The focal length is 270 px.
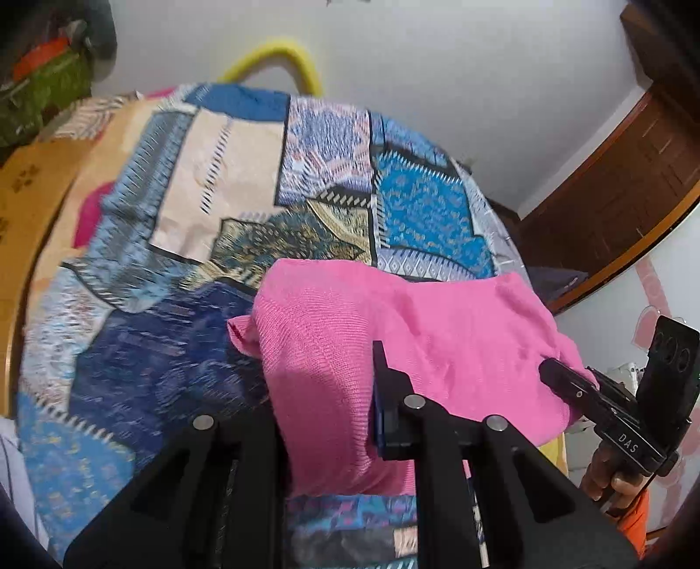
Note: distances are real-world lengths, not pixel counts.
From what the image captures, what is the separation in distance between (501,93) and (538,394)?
1.622 meters

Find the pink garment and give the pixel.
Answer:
(394,342)

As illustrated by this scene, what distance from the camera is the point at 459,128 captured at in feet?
4.246

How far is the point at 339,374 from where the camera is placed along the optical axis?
0.087 m

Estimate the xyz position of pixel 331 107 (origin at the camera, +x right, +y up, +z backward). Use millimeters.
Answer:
(-39, 351, -457)

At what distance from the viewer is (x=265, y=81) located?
932 mm

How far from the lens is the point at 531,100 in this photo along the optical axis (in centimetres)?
105.9

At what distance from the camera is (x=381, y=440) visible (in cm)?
6.8

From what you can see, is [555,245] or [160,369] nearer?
[160,369]

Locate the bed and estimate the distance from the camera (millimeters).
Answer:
[175,184], 307 millimeters

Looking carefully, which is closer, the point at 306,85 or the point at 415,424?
the point at 415,424

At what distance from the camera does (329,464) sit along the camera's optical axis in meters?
0.071

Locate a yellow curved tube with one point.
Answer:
[281, 48]

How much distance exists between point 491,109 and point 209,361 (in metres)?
1.710

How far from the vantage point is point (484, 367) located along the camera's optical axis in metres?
0.144

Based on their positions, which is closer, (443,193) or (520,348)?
(520,348)

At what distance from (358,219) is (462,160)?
1.536 meters

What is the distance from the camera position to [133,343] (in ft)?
0.581

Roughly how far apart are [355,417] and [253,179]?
37.3 centimetres

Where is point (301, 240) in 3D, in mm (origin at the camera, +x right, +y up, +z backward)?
(-62, 53, -334)
